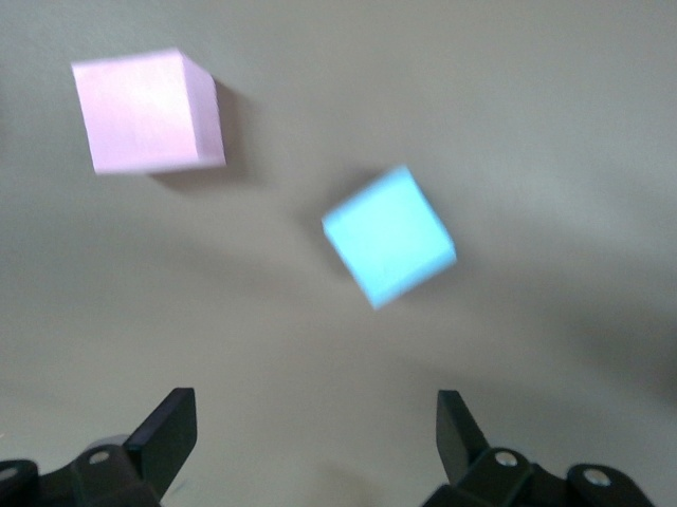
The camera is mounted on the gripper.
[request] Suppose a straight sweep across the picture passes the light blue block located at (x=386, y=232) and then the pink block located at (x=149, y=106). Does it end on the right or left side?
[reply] Left.
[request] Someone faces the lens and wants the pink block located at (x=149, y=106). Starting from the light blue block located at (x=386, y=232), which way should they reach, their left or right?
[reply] Right.
